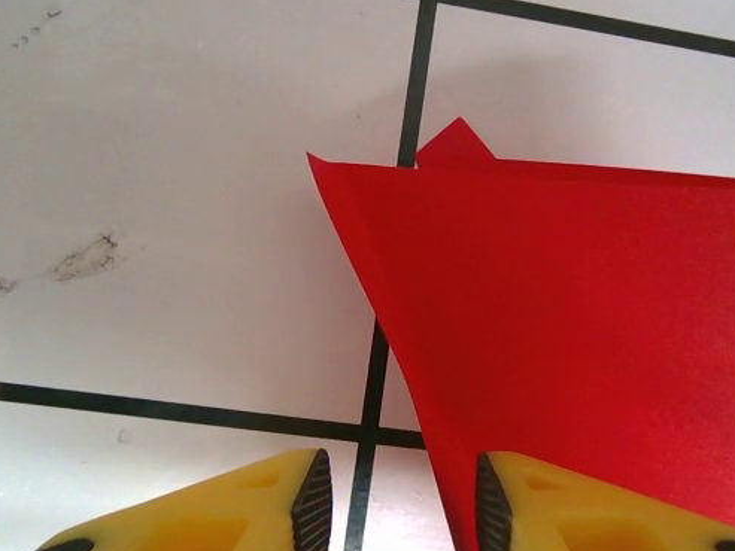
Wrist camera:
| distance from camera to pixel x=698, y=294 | 12.5 cm |
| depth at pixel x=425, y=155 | 13.1 cm |
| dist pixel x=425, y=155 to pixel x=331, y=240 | 2.8 cm |
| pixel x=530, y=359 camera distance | 12.7 cm |
